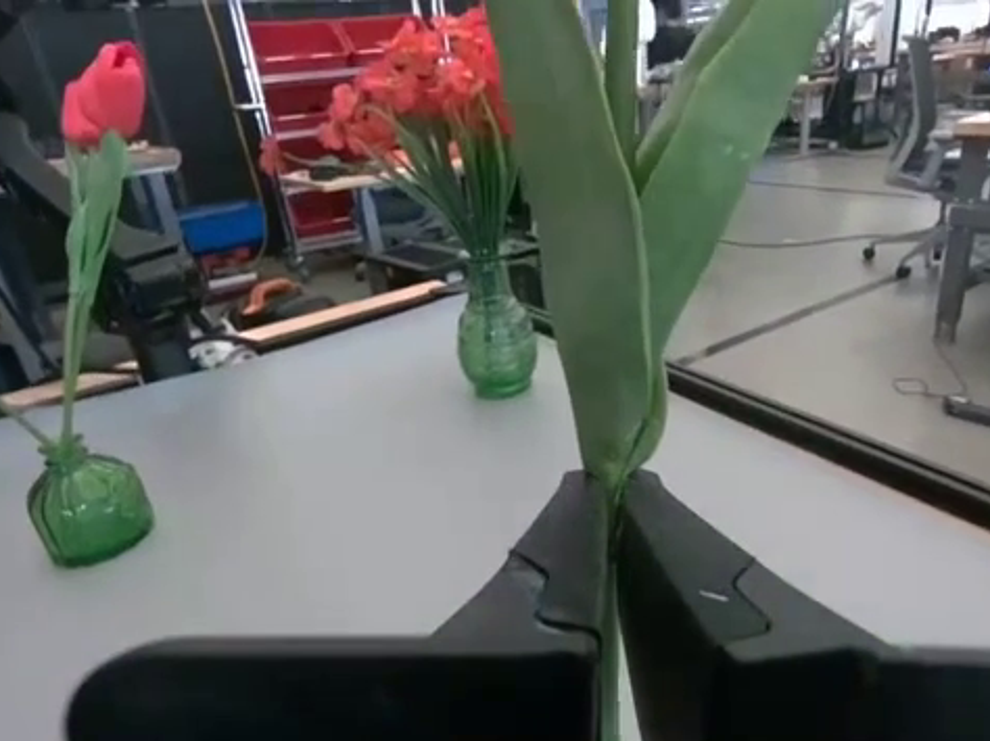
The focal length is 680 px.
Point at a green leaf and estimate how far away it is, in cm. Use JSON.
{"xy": [564, 145], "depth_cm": 9.4}
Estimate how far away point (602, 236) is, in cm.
9.5
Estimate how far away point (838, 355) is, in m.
2.533
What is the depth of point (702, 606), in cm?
6.4
